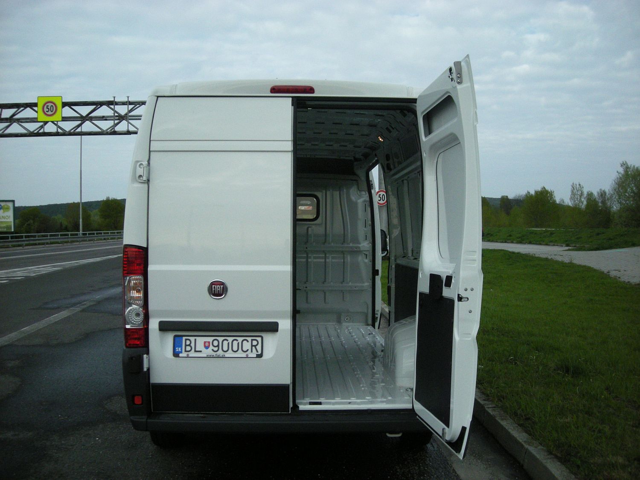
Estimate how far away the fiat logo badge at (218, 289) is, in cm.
386.5
